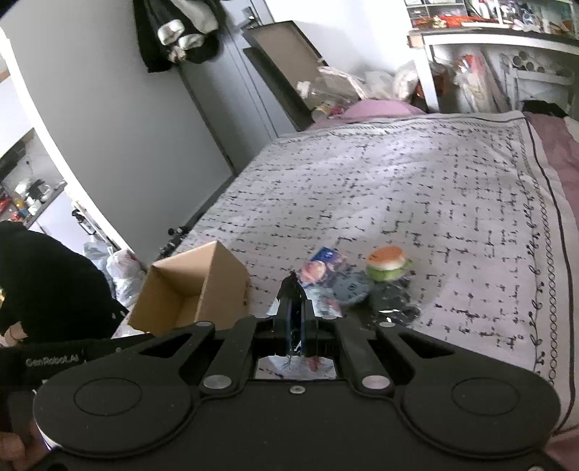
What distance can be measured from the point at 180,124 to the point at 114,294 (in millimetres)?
1122

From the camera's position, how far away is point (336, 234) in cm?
41.2

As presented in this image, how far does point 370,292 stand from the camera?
289 millimetres

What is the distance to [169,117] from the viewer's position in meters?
1.412

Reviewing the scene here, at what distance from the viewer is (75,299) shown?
2.510ft

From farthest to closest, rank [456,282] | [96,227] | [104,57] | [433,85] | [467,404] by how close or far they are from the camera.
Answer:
[96,227] > [104,57] > [433,85] > [456,282] > [467,404]

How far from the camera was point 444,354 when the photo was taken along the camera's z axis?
0.065 meters

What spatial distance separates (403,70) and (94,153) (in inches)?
57.58

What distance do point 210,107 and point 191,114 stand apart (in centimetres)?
13.7

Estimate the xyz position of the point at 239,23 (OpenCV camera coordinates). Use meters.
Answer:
(-0.296, -1.095, 1.026)

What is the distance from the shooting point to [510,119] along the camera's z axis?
43.8 centimetres

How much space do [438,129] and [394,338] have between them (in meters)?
0.598

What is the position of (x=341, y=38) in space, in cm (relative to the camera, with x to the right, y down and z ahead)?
(19.3, -87.6, 93.6)

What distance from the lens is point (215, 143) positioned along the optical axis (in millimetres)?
1744

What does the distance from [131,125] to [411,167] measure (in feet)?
4.771

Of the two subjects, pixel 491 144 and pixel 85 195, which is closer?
pixel 491 144

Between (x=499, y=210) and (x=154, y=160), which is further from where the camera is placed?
(x=154, y=160)

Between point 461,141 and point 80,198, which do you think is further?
point 80,198

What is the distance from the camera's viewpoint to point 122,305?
1185 mm

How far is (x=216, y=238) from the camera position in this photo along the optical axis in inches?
22.11

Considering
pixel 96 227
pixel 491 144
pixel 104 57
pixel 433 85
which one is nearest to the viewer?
pixel 491 144

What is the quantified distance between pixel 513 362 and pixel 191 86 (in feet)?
6.314

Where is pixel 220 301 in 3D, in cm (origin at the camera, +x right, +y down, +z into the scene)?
(-9.6, 7.8, 32.6)
